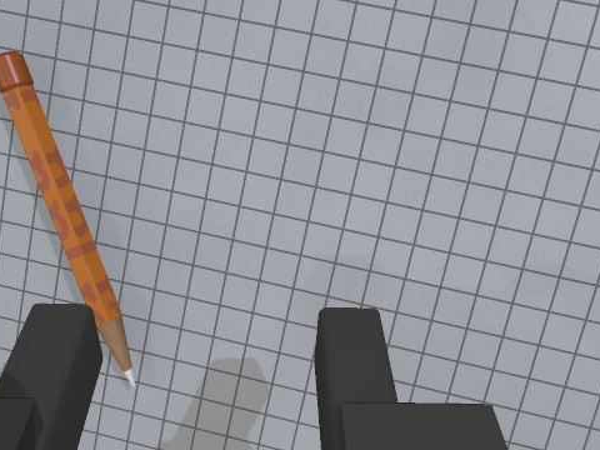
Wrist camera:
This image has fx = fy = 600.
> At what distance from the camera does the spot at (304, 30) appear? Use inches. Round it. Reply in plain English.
The range from the camera to the spot at (304, 30) is 6 in.
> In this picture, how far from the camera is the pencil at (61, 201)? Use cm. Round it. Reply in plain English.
In camera coordinates, the pencil at (61, 201) has a depth of 14 cm.
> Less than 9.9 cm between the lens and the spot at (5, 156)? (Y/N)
N.
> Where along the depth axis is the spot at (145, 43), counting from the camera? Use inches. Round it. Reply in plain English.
The camera sees the spot at (145, 43) at a depth of 6 in.
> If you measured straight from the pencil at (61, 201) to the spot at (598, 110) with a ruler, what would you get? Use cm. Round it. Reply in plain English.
Measured point to point, the pencil at (61, 201) and the spot at (598, 110) are 13 cm apart.
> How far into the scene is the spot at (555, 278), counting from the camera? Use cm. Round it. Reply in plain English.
The camera sees the spot at (555, 278) at a depth of 15 cm.
